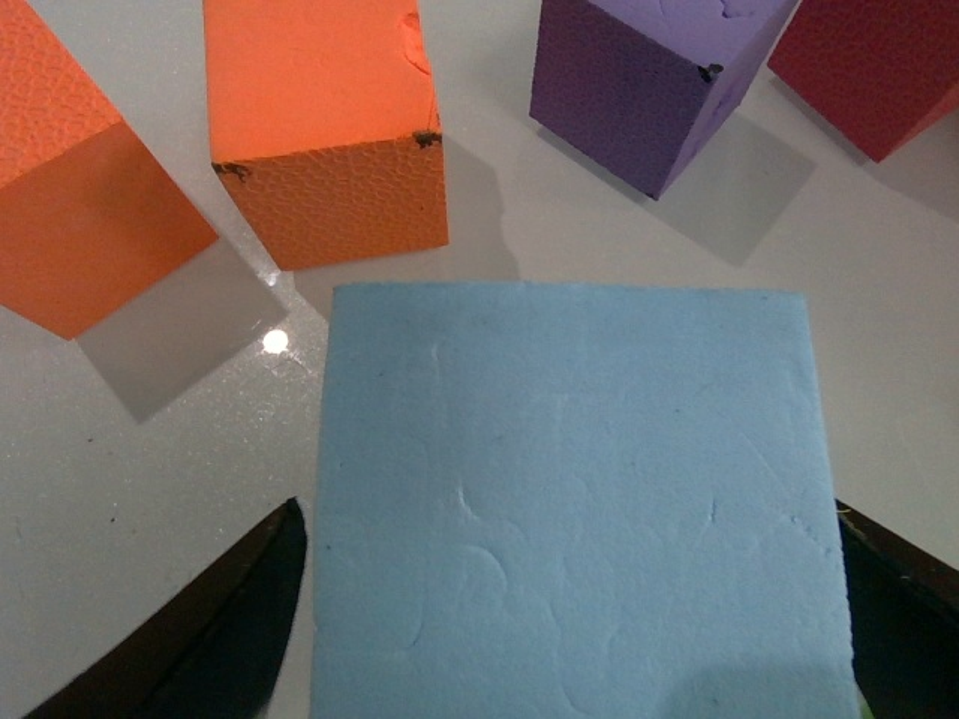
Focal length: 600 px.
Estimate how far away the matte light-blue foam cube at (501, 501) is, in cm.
6.9
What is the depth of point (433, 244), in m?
0.203
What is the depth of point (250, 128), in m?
0.149
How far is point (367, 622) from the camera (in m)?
0.064
